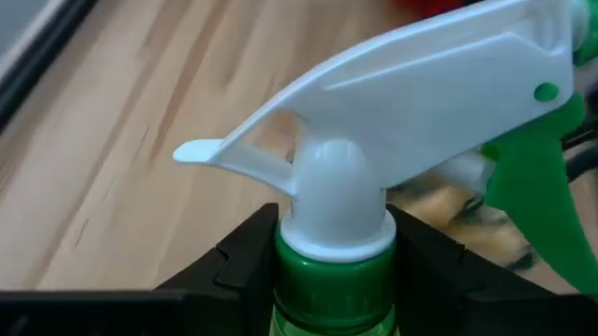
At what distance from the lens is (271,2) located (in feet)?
1.549

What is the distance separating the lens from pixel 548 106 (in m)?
0.074

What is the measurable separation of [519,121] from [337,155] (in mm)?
41

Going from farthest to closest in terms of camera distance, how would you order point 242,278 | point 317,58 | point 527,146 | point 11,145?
1. point 317,58
2. point 11,145
3. point 527,146
4. point 242,278

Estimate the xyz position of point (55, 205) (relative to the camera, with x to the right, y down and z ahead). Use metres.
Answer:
(-0.222, 0.034, 0.311)

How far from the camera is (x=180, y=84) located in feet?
1.277

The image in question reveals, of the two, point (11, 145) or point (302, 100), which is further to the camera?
point (11, 145)

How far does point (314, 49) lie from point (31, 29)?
0.319m

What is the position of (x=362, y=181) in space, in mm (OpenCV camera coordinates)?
(14, 3, 76)

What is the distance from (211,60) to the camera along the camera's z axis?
41.2 cm

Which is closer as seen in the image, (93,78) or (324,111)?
(324,111)

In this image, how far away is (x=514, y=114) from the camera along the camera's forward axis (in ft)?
0.245

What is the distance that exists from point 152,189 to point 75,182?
0.229 ft

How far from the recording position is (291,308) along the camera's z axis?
0.083 meters

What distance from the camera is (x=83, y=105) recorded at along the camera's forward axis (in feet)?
1.152

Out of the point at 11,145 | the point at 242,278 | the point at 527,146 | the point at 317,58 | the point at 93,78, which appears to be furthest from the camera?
the point at 317,58

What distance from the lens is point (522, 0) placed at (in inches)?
2.59

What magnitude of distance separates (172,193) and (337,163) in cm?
30.1

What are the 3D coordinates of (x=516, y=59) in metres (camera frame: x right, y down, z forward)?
(0.044, -0.022, 0.070)

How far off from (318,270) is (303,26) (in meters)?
0.450

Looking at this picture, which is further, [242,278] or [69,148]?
[69,148]

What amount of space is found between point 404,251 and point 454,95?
0.120ft

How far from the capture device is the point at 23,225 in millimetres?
298
